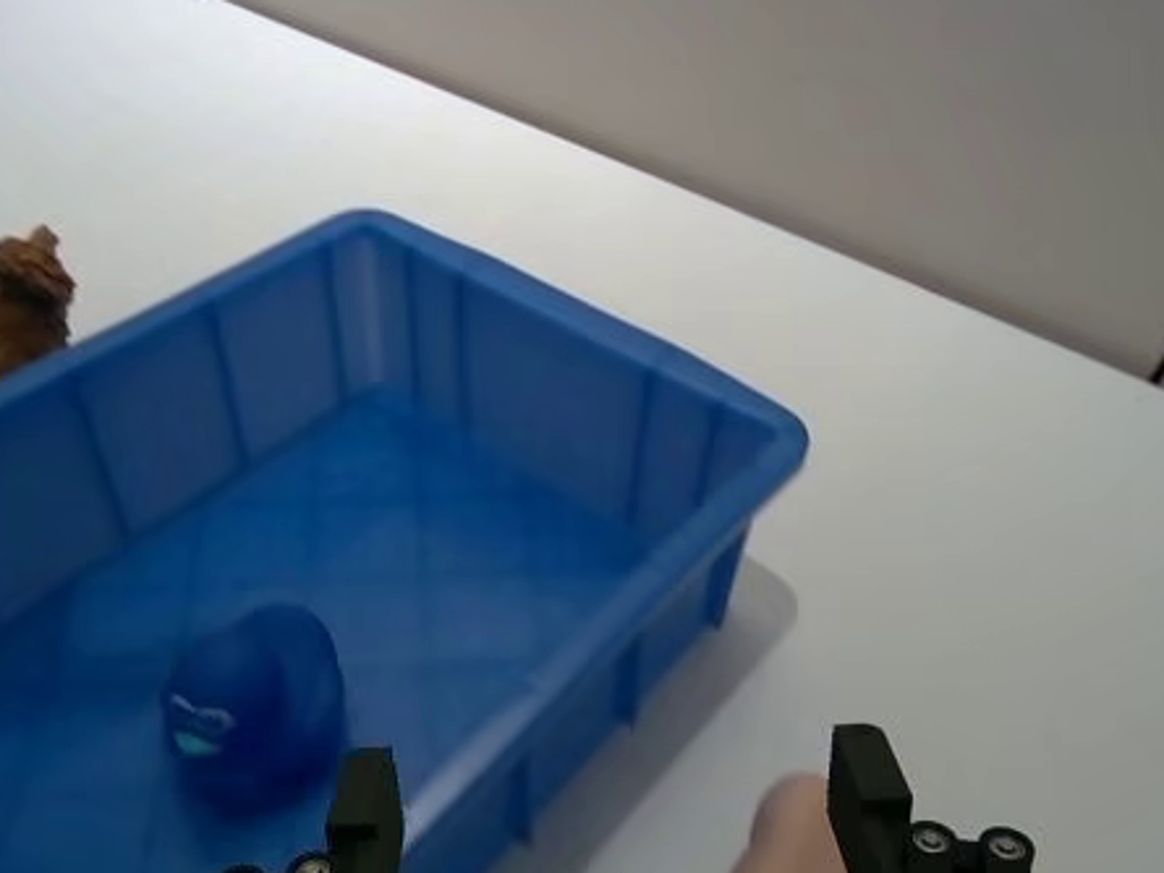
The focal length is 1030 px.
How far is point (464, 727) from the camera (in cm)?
29.0
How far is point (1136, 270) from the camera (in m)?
0.421
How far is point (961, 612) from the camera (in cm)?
33.6
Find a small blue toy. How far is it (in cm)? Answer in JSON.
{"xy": [255, 691], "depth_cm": 24.3}
